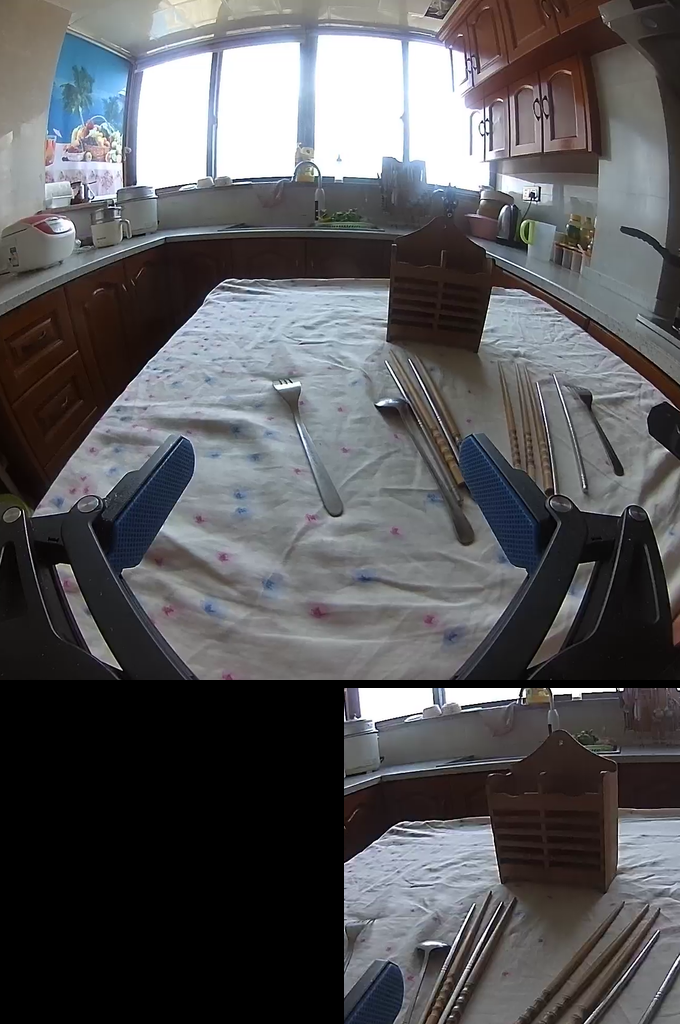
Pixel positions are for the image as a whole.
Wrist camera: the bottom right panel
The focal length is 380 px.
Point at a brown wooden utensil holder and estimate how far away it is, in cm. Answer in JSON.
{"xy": [555, 816], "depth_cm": 43.0}
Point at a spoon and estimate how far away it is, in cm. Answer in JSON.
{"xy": [412, 1015], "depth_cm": 25.3}
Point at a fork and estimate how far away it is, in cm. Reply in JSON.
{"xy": [346, 966], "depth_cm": 31.1}
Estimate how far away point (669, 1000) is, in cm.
25.6
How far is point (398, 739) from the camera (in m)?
2.103
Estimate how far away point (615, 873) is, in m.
0.482
